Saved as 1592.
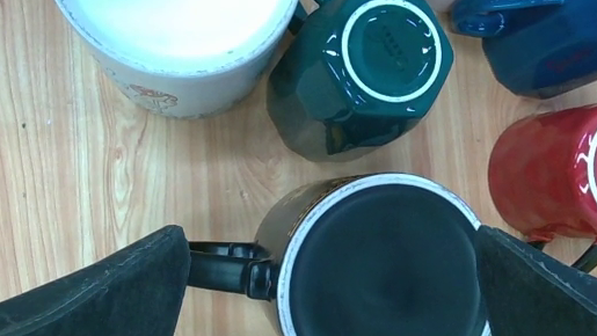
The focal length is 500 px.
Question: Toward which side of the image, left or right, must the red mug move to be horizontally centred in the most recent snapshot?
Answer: left

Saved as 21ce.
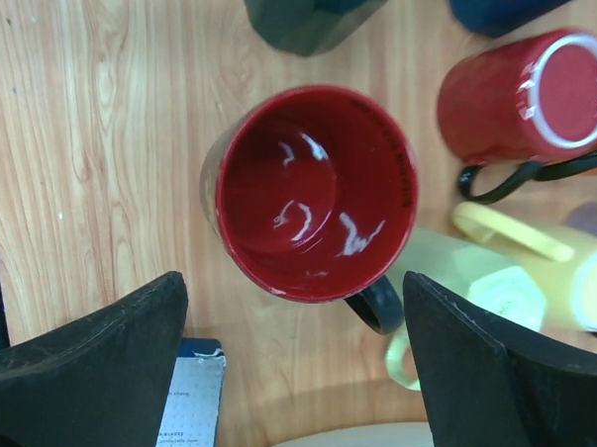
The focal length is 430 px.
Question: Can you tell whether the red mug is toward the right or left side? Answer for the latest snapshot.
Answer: right

